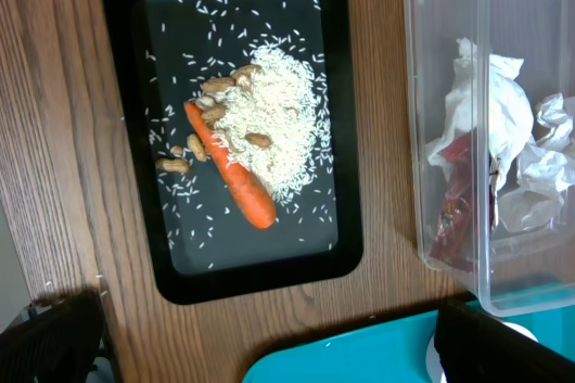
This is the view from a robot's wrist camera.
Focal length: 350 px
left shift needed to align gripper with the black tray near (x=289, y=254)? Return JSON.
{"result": false}
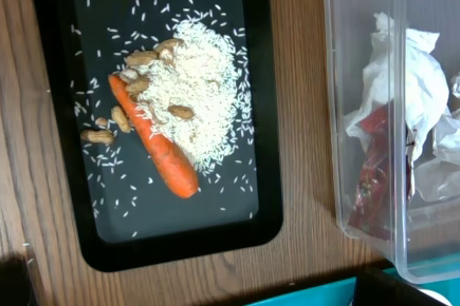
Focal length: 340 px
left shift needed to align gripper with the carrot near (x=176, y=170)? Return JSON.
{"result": true}
